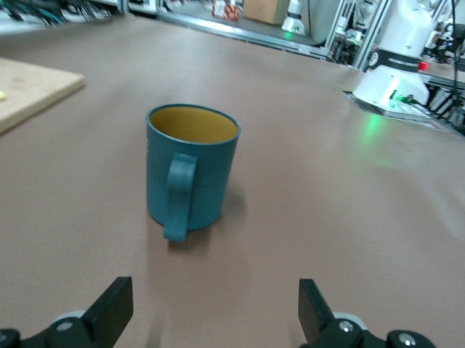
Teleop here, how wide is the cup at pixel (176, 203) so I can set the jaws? approximately 7.2 centimeters
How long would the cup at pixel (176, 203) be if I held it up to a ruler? approximately 12.0 centimeters
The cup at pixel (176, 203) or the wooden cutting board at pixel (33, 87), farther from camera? the wooden cutting board
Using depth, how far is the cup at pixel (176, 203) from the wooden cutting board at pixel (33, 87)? approximately 36.2 centimeters
